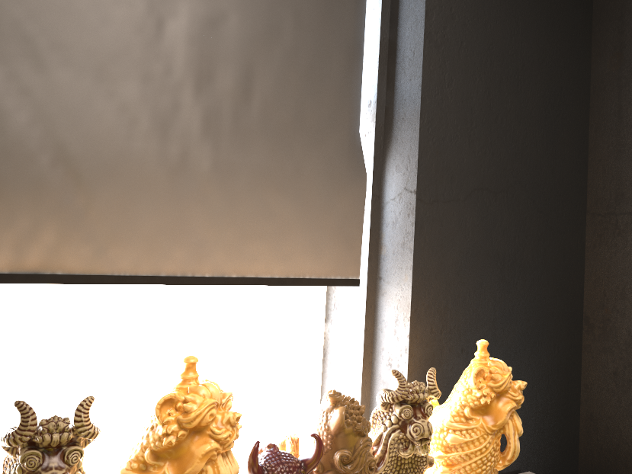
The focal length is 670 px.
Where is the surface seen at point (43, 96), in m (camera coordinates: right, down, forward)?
(-0.84, -0.43, 2.04)

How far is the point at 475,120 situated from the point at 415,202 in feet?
1.59

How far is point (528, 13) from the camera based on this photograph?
300 cm

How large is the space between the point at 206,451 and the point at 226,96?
1.29 m

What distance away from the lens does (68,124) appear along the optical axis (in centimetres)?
209

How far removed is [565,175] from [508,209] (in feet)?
1.42

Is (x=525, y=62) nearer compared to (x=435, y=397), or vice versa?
(x=435, y=397)

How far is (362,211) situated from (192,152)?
78 cm

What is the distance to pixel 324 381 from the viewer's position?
3013mm

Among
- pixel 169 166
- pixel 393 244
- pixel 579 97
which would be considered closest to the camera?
pixel 169 166

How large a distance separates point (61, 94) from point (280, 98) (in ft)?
2.67

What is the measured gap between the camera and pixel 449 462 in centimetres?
224

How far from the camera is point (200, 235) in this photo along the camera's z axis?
7.77 feet

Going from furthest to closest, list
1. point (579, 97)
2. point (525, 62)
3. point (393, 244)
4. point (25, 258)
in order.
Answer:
point (579, 97)
point (525, 62)
point (393, 244)
point (25, 258)

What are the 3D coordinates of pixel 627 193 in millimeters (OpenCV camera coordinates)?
(1425, -199, 3105)

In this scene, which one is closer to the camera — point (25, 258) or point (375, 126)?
point (25, 258)

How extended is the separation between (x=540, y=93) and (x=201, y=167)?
1648mm

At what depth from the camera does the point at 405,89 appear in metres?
2.72

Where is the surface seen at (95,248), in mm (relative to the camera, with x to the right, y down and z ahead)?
(-709, 37, 2164)

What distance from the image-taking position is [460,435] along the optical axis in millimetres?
2218

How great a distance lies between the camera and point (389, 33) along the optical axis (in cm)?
281

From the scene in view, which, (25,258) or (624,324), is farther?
(624,324)

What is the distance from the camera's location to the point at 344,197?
2.71 metres
